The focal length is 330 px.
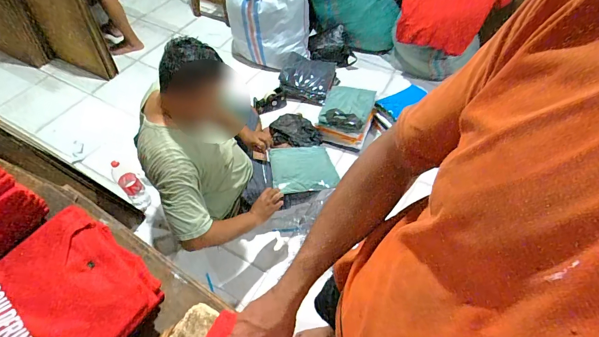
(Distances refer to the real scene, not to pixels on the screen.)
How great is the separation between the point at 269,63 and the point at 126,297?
6.325 feet

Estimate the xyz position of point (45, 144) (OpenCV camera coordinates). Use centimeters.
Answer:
(-137.8, -13.0, 176.5)

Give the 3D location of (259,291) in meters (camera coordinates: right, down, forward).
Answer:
(-0.164, 0.498, 1.321)

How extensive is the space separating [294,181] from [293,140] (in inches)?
15.35

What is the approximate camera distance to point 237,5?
195.5 centimetres

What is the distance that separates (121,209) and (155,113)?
1.707 feet

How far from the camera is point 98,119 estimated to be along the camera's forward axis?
6.334 ft

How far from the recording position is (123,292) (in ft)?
1.751

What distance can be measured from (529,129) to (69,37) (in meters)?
2.516

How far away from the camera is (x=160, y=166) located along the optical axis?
3.500 ft

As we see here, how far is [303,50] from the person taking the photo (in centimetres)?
219.9

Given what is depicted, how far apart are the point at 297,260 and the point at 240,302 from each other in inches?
39.14

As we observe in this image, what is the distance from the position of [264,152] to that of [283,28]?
0.943 m

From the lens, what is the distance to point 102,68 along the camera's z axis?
213.2 cm

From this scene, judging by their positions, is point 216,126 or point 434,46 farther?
point 434,46

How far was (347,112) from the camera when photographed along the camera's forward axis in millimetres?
1742

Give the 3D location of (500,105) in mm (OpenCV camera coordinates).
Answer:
(148, -46, 240)

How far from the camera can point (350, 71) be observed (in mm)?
2205

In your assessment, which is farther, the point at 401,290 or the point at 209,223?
the point at 209,223

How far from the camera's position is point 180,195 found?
1058 mm

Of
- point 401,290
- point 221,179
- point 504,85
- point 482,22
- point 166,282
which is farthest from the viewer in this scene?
point 482,22

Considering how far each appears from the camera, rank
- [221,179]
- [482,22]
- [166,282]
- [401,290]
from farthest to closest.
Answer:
1. [482,22]
2. [221,179]
3. [166,282]
4. [401,290]

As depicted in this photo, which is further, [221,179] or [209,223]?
[221,179]
